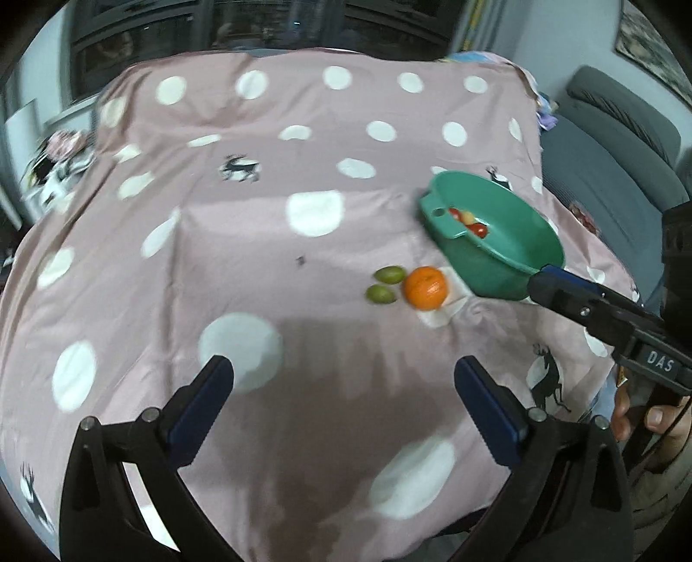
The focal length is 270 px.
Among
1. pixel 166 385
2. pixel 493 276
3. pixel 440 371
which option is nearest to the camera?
pixel 166 385

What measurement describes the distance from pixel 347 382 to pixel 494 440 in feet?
0.474

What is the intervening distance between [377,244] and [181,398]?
26.2cm

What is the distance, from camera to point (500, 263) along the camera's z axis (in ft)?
0.764

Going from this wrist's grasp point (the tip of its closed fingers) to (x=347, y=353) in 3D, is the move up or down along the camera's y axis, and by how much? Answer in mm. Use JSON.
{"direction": "down", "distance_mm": 25}

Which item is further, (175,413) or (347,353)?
(347,353)

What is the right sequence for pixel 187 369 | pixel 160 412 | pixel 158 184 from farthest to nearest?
pixel 158 184 > pixel 187 369 > pixel 160 412

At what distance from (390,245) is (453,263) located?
0.074m

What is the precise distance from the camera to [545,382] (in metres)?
0.214

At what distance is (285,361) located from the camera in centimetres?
20.2

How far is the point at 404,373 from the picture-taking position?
0.210 metres

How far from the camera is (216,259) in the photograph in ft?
0.825

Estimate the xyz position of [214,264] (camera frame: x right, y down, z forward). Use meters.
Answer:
(-0.135, -0.018, 0.248)

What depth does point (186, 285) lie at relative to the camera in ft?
0.696

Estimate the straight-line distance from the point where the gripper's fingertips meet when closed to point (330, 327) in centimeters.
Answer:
10.2

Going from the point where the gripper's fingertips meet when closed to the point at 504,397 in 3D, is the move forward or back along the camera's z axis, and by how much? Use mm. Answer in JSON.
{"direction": "back", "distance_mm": 58}

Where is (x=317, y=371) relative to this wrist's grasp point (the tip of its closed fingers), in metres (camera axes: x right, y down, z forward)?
(-0.023, 0.036, 0.070)

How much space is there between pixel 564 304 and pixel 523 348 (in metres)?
0.150

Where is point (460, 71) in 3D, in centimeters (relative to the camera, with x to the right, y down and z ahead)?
(32.8, -60.4, 52.9)

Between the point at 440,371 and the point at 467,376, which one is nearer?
the point at 467,376

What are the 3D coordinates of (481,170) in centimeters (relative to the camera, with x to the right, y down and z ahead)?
(34.4, -28.5, 57.1)

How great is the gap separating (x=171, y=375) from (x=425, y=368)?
0.205 m

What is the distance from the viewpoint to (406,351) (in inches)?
8.87

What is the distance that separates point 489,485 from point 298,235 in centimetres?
32.3

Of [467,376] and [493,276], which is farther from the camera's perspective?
[493,276]

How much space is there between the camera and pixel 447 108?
0.555 metres

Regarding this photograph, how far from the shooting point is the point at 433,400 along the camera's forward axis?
191 mm
